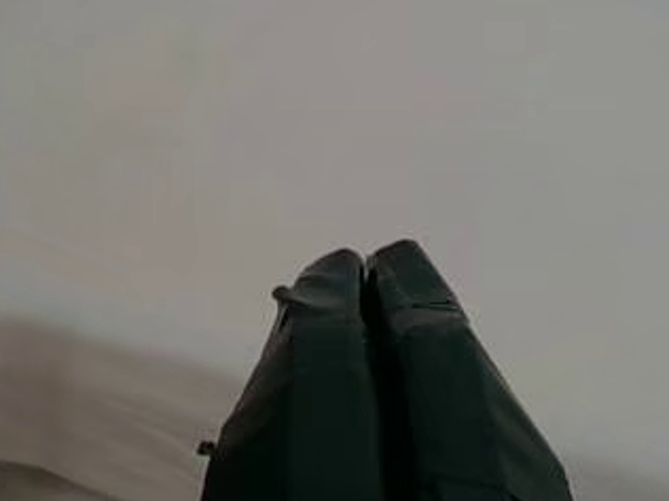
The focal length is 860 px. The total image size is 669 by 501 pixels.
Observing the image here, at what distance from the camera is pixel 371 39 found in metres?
0.46

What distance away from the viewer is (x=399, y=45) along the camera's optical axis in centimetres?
45.3

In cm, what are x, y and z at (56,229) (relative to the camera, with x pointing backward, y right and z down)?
(-42.7, -14.2, -1.1)

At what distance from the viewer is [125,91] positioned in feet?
1.51

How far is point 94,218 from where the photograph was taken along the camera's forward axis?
0.43m

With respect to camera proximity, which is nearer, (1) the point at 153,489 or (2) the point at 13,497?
(1) the point at 153,489

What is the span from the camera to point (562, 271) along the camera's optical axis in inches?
15.13

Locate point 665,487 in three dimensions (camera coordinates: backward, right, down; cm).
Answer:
(-35.2, 12.9, 9.2)

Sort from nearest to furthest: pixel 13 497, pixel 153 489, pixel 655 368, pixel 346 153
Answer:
pixel 655 368 < pixel 346 153 < pixel 153 489 < pixel 13 497

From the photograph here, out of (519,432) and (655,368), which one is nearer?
(519,432)

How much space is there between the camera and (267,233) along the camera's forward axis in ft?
1.34

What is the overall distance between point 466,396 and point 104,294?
0.35m

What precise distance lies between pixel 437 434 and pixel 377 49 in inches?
15.81

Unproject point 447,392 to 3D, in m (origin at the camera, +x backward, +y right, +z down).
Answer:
(-0.076, 0.010, 0.012)

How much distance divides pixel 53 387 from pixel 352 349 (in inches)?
16.45

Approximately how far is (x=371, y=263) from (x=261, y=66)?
14.74 inches

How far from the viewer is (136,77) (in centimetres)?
46.6

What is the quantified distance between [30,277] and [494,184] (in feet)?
0.76

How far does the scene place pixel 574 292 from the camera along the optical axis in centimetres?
37.9

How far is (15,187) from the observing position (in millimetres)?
442

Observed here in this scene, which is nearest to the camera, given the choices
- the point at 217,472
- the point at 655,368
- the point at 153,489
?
the point at 217,472

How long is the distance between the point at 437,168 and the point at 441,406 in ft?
1.14

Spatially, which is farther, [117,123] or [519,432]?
[117,123]
